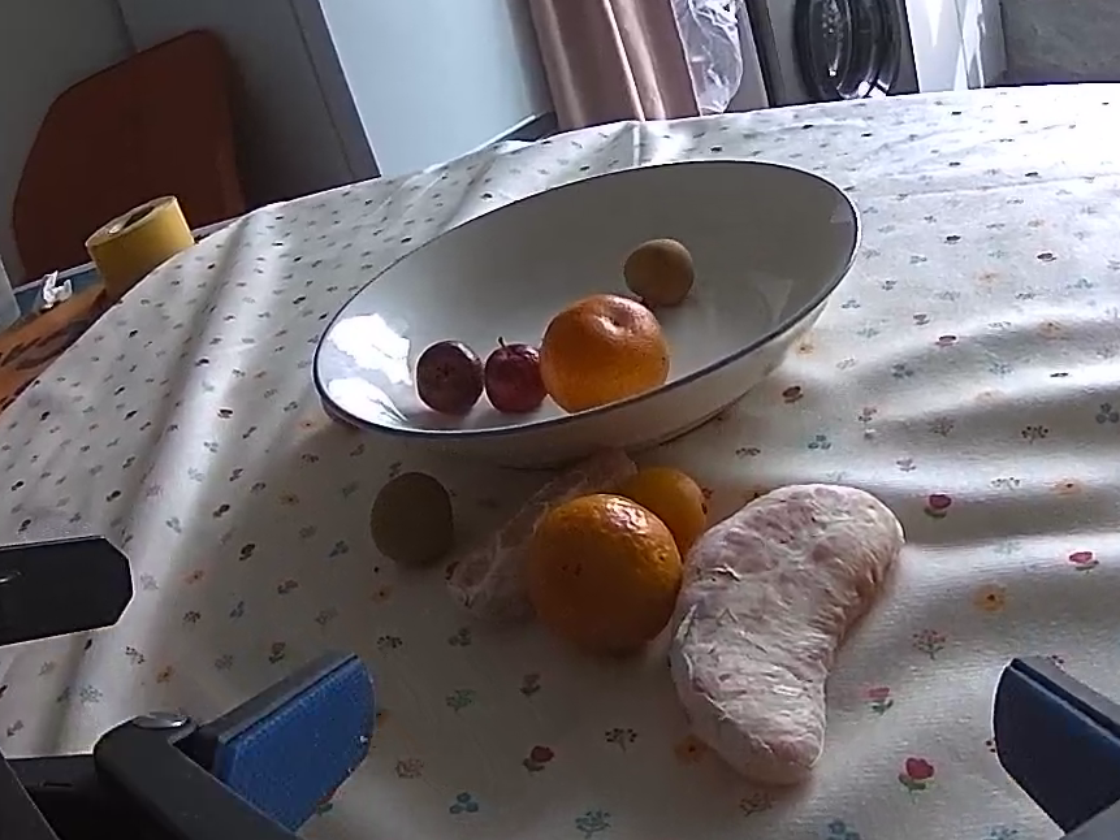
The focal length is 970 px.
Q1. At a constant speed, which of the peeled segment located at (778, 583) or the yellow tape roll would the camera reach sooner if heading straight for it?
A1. the peeled segment

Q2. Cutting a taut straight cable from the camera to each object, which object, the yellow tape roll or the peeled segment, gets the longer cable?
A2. the yellow tape roll

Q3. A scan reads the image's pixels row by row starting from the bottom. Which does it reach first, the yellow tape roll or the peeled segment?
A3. the peeled segment

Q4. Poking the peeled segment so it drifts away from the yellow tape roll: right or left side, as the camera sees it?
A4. left

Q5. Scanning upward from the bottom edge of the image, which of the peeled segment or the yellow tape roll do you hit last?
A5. the yellow tape roll

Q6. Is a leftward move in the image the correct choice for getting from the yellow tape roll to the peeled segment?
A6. no

